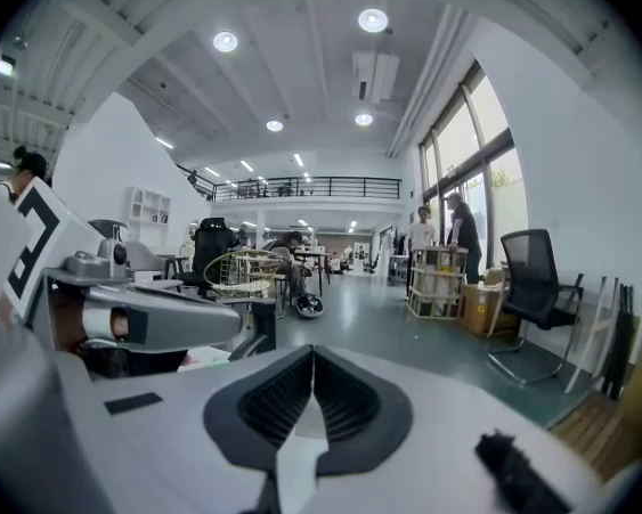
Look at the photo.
[request] What is the distance between the camera and the spot at pixel (x=311, y=187)?
A) 594 cm B) 361 cm
[reply] A) 594 cm
[request] Find the distance between the spot at pixel (x=241, y=222) and the camera.
A) 379 cm B) 630 cm
[reply] B) 630 cm
[request] Going by depth from the camera, is the spot at pixel (x=428, y=324) the nearer one relative to the spot at pixel (x=165, y=252)?
A) Yes B) No
[reply] A) Yes
[request] What's the camera's distance to the spot at pixel (x=364, y=141)?
A) 1457 cm B) 311 cm C) 520 cm D) 871 cm
[reply] C) 520 cm
